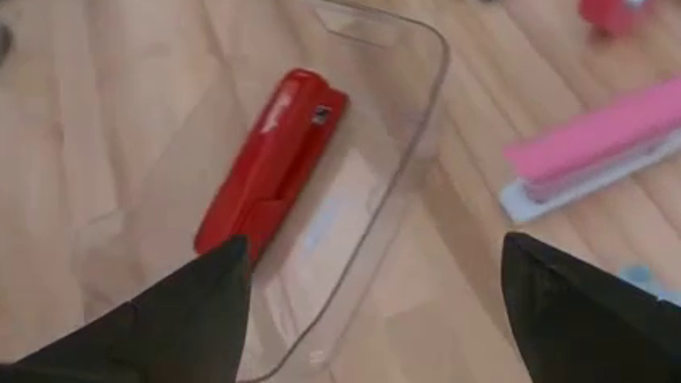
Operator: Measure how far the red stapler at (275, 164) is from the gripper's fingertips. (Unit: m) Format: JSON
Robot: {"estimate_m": 0.293}
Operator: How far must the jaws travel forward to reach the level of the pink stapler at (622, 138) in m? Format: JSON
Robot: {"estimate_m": 0.212}
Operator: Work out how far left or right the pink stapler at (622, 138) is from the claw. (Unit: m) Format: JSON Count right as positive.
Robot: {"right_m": 0.169}
